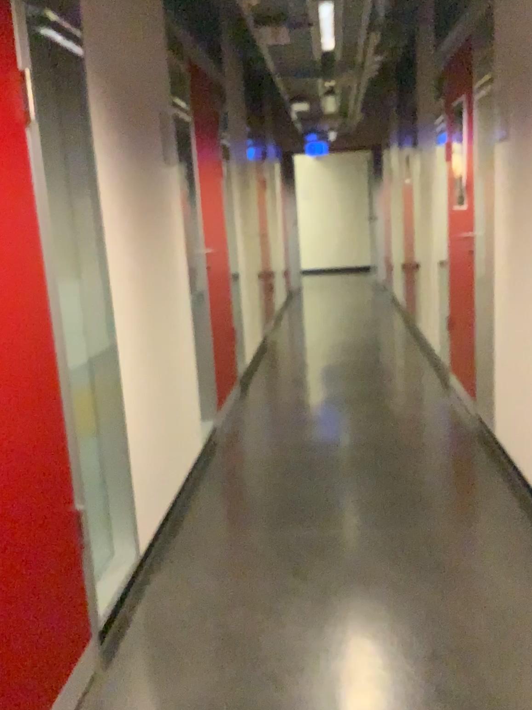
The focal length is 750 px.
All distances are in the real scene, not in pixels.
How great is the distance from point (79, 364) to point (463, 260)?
274 centimetres

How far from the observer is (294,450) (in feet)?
12.8

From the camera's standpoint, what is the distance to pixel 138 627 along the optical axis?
7.65 feet

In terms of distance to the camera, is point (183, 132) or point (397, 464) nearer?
point (397, 464)

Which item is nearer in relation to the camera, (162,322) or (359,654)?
(359,654)

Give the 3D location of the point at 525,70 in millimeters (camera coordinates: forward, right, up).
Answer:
(2769, 967, 1060)

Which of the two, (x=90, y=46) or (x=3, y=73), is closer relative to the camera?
(x=3, y=73)

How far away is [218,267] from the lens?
14.9 feet

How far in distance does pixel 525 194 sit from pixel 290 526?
1593 millimetres

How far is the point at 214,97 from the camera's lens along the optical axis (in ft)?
14.6

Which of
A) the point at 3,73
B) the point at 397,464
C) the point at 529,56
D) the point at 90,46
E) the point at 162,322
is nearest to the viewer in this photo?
the point at 3,73

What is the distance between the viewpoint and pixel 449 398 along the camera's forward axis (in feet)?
15.3

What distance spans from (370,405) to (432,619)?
2.43m

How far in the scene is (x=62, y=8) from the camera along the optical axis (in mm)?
2218

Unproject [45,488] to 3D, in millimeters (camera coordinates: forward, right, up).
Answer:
(1855, -545, -331)

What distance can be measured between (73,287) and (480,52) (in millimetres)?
2488

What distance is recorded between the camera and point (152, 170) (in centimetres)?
306

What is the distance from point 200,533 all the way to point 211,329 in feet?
5.30

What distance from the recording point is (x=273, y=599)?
2.43 metres

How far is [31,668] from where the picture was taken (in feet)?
5.65

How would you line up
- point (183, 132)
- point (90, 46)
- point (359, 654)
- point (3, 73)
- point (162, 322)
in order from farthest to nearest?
point (183, 132) → point (162, 322) → point (90, 46) → point (359, 654) → point (3, 73)

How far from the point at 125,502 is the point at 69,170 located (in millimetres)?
1124

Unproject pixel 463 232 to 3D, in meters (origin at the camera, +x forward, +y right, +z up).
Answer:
(4.38, 1.16, 0.72)
